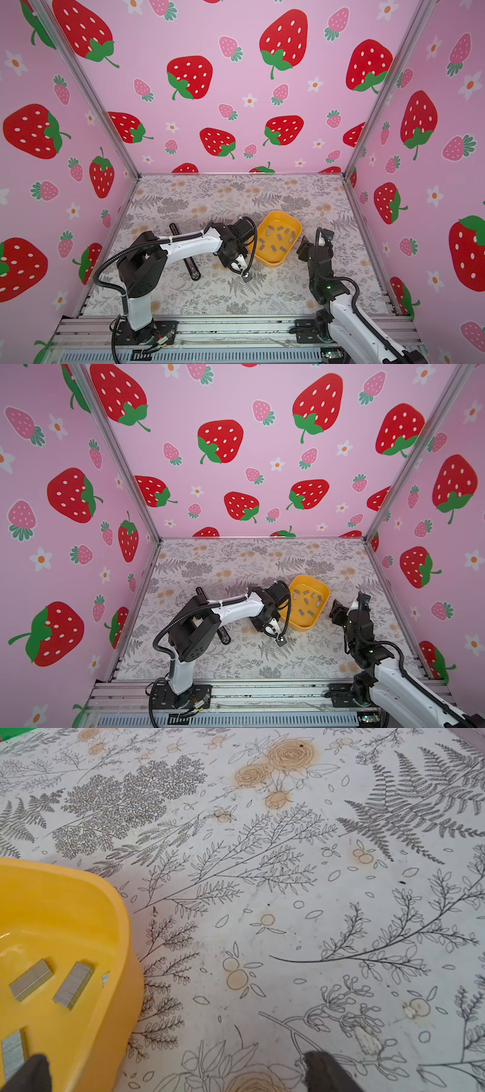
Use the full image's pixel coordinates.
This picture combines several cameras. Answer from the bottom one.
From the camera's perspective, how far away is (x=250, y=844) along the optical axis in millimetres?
288

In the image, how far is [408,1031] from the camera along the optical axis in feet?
0.700

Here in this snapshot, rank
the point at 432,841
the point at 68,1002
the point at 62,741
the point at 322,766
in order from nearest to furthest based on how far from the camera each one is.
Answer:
1. the point at 68,1002
2. the point at 432,841
3. the point at 322,766
4. the point at 62,741

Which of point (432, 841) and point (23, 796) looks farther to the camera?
point (23, 796)

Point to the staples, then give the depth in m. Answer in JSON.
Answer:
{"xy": [30, 982], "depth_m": 0.234}

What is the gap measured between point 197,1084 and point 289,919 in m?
0.106

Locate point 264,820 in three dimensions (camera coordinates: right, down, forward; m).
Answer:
(0.015, -0.068, 0.299)

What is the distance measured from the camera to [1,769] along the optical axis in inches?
15.42

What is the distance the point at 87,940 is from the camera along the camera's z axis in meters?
0.247

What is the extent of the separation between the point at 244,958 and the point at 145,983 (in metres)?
0.064

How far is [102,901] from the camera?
0.674ft

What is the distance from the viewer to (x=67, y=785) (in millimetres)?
358

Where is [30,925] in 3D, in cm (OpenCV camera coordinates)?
(-15.4, 1.1, 25.4)

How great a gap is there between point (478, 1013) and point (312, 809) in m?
0.158

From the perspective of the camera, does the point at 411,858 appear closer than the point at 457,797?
Yes

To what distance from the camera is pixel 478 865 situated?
26.0 cm

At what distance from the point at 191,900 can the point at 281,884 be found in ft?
0.209

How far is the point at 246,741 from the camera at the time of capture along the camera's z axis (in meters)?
0.357
